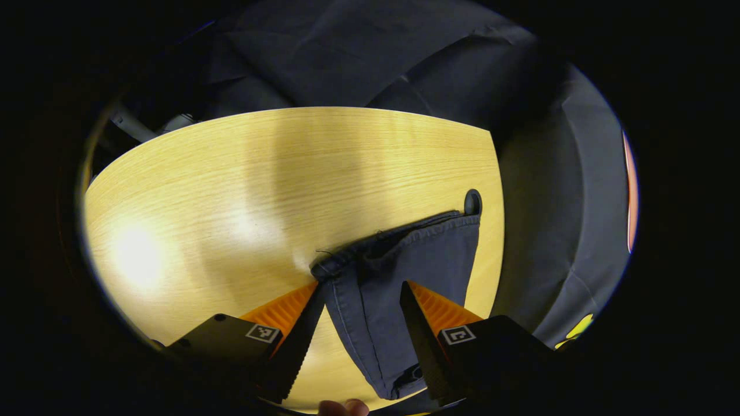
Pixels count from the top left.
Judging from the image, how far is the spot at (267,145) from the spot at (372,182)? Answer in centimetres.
9.7

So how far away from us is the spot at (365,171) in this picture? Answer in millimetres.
161

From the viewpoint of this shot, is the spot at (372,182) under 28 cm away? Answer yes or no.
yes

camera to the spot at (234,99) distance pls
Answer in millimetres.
368

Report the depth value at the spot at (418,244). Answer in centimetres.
18.1

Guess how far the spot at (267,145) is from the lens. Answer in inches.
4.7

